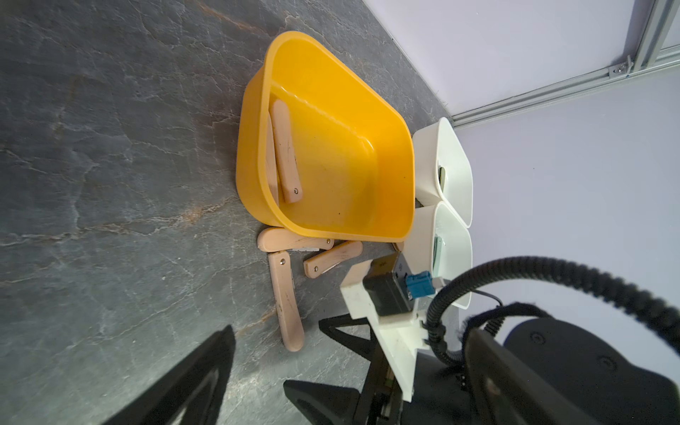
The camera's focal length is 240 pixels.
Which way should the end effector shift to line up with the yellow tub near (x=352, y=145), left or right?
Right.
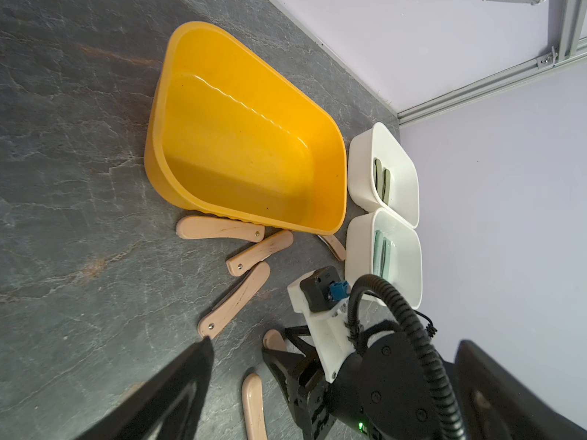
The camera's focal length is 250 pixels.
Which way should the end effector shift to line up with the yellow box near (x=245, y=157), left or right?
Left.
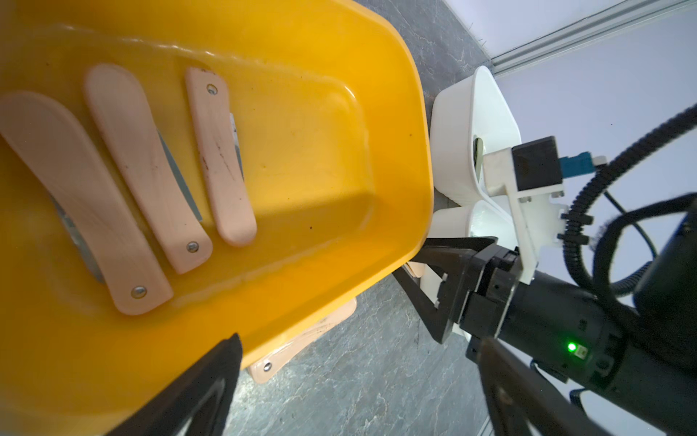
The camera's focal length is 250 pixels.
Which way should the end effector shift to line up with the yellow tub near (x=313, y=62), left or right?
Left.
